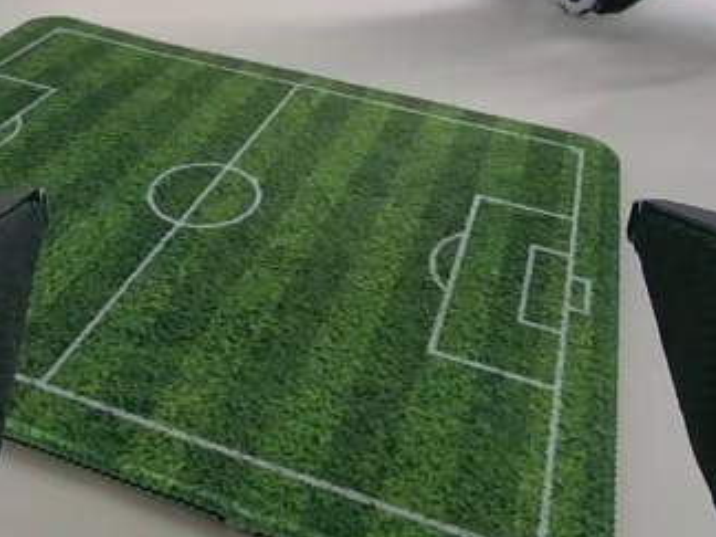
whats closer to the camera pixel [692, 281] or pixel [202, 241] Pixel [692, 281].
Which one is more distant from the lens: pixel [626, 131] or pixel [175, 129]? Pixel [626, 131].
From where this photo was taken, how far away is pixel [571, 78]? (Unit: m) 0.373 meters.
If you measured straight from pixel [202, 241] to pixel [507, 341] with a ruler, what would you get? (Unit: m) 0.085 meters.
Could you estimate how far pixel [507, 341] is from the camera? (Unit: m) 0.223 meters.
